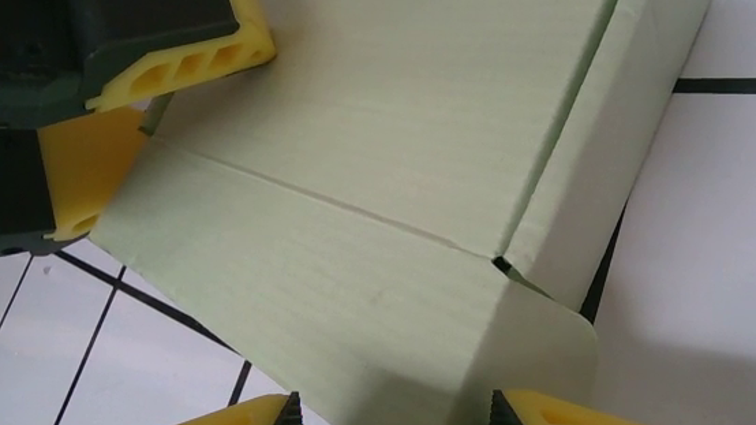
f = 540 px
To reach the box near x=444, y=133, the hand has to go right.
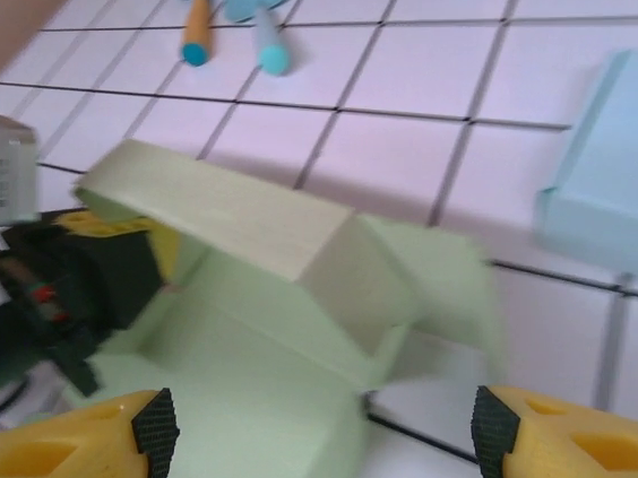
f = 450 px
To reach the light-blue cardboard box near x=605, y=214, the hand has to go right.
